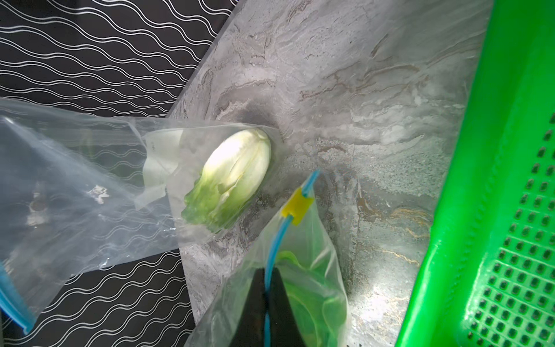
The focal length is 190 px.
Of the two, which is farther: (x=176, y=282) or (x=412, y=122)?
(x=176, y=282)

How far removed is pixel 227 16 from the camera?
41.0 centimetres

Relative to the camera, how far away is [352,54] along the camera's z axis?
0.237m

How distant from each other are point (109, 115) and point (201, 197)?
0.524 m

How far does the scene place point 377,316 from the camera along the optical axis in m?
0.242

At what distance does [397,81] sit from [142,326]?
33.07 inches

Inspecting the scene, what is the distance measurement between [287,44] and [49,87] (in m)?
0.558

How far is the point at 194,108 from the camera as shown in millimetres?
506

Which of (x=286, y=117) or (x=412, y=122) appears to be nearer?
(x=412, y=122)

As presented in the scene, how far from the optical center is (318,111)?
10.73 inches

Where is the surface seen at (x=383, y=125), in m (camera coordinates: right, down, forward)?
(0.130, -0.047, 0.221)

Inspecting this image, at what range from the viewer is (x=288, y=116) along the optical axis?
307 mm

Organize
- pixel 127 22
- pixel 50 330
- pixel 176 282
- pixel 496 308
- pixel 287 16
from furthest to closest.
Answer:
pixel 176 282, pixel 50 330, pixel 127 22, pixel 287 16, pixel 496 308

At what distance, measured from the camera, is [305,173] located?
296 millimetres

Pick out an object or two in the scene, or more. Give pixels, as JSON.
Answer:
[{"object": "yellow slider", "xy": [298, 207]}, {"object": "white label", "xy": [159, 156]}]

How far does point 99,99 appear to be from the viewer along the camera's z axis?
0.521 metres

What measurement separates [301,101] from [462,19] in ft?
0.570

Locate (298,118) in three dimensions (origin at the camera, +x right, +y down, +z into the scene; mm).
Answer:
(44, -73, 296)
